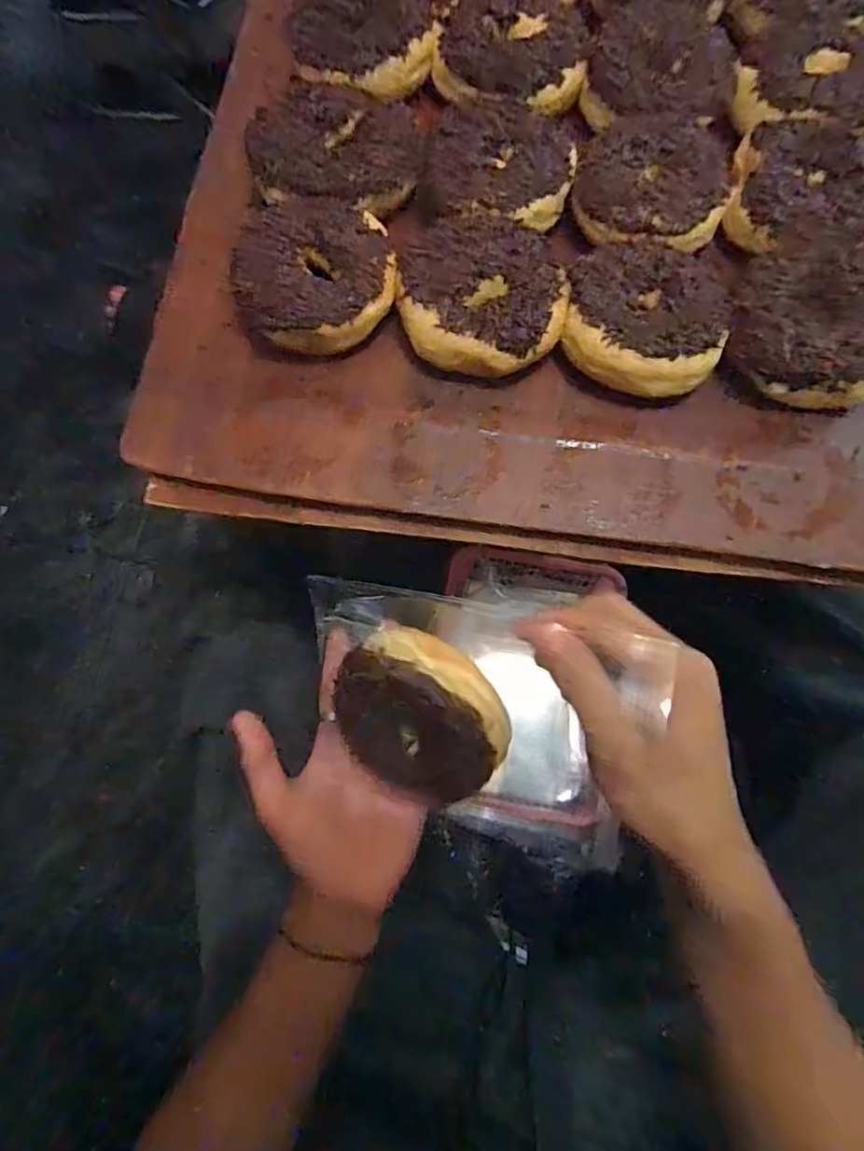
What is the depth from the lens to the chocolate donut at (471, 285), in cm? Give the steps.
Edges: (395, 298), (568, 297)
Actual size parallel to the image plane ≈ 9.9 cm
Size in pixels = √((568 − 395)² + (298 − 297)²) = 173 px
Focal length ≈ 600 px
Distance from the camera = focal length × actual size ÷ size in pixels = 600 × 9.9 ÷ 173 = 34.3 cm
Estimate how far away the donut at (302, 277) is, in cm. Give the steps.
Edges: (229, 276), (395, 276)
Actual size parallel to the image plane ≈ 9.6 cm
Size in pixels = 395 − 229 = 166 px
Distance from the camera = focal length × actual size ÷ size in pixels = 600 × 9.6 ÷ 166 = 34.7 cm
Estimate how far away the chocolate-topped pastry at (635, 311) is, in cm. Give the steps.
Edges: (560, 334), (729, 333)
Actual size parallel to the image plane ≈ 9.4 cm
Size in pixels = √((729 − 560)² + (334 − 333)²) = 169 px
Distance from the camera = focal length × actual size ÷ size in pixels = 600 × 9.4 ÷ 169 = 33.4 cm
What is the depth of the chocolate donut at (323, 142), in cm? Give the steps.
Edges: (245, 132), (422, 162)
Actual size parallel to the image plane ≈ 11.0 cm
Size in pixels = √((422 − 245)² + (162 − 132)²) = 180 px
Distance from the camera = focal length × actual size ÷ size in pixels = 600 × 11.0 ÷ 180 = 36.7 cm
